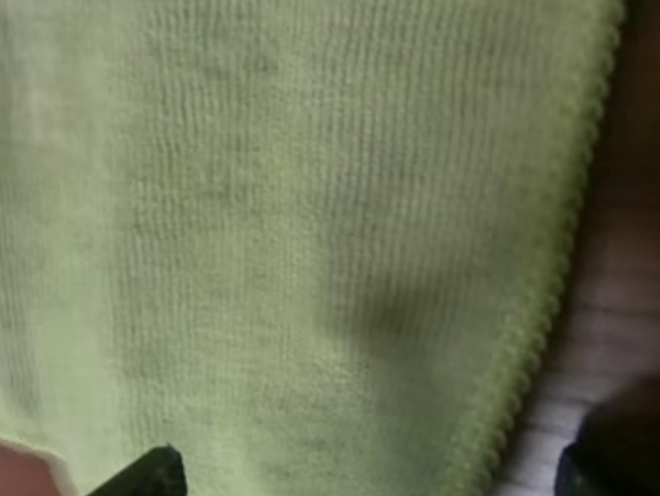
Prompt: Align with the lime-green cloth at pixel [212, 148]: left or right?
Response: left

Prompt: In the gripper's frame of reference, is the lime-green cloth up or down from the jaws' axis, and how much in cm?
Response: 4.3 up

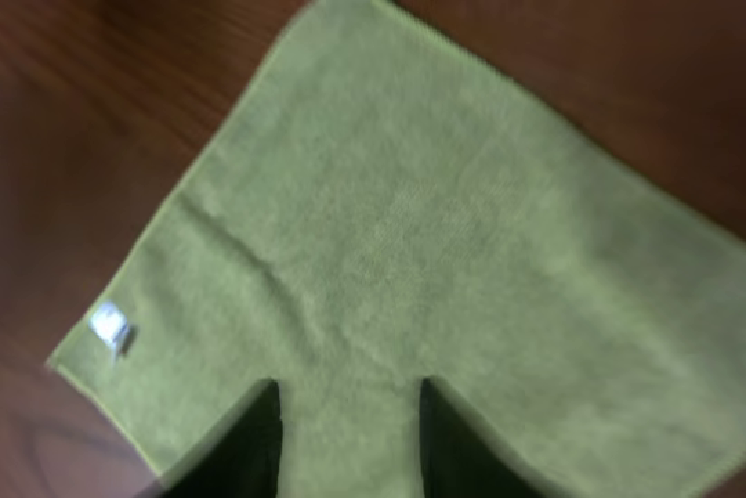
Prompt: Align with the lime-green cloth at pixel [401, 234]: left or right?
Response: right

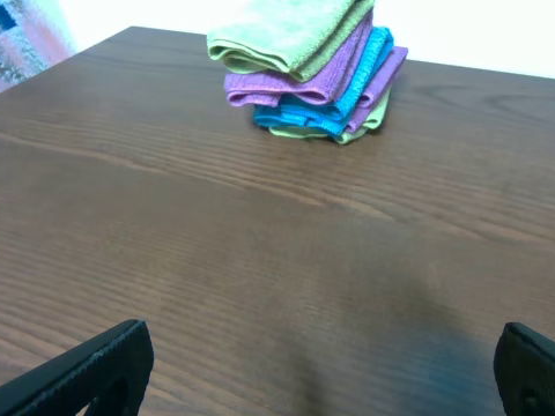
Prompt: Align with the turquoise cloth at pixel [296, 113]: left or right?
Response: left

